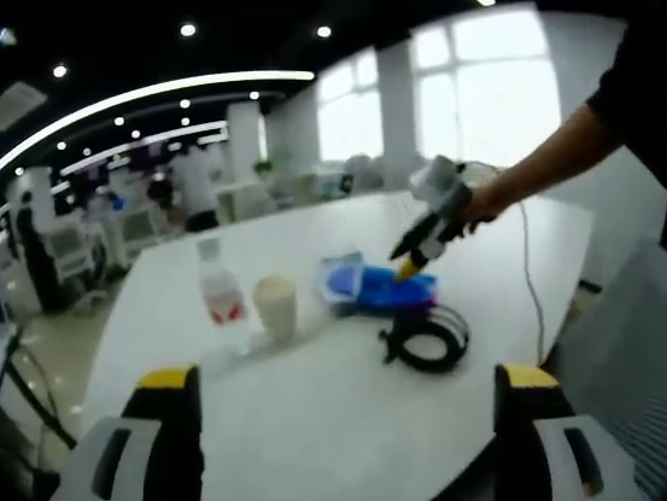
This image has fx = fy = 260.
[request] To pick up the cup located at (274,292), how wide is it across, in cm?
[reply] That'd be about 5.6 centimeters.
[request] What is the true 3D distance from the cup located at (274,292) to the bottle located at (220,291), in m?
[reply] Straight line: 0.081 meters.
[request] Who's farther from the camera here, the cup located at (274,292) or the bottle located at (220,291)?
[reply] Looks like the cup.
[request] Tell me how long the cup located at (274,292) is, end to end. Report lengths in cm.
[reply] I make the cup located at (274,292) about 9.8 centimeters.
